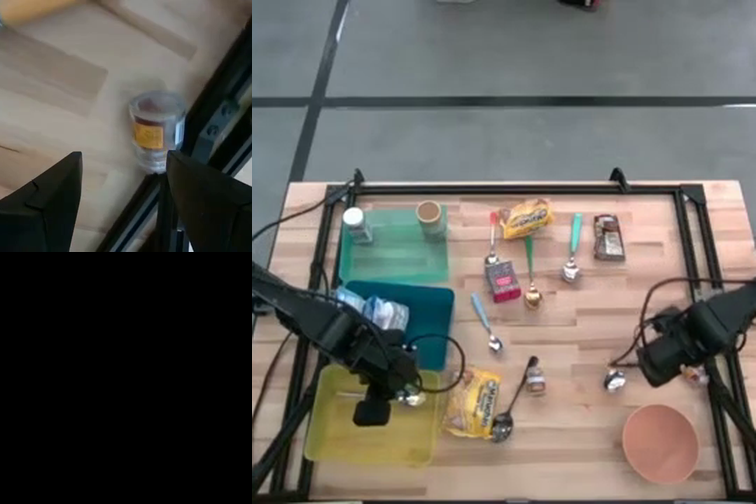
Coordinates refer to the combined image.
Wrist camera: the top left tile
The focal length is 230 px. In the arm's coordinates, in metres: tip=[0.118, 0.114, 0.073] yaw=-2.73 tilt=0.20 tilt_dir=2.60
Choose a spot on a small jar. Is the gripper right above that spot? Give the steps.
Small jar: at (157, 133)
Going straight down, the gripper lands at: (108, 93)
Offset right in the image ≈ 0.032 m
Offset up in the image ≈ -0.018 m
Image right, in the arm's axes = (cos(yaw), sin(yaw)) = (cos(-2.73), sin(-2.73)) = (-0.916, -0.400)
Image up, in the arm's axes = (-sin(yaw), cos(yaw)) = (0.400, -0.916)
Move = offset right × image right + offset up × image up = 0.032 × (-0.916, -0.400) + (-0.018) × (0.400, -0.916) = (-0.037, 0.004) m
Target = tip + move = (0.118, 0.114) + (-0.037, 0.004) = (0.081, 0.118) m
Distance to move = √((-0.037)² + 0.004²) = 0.037 m
Lined up (within 0.02 m)? 0.037 ≥ 0.02, so no
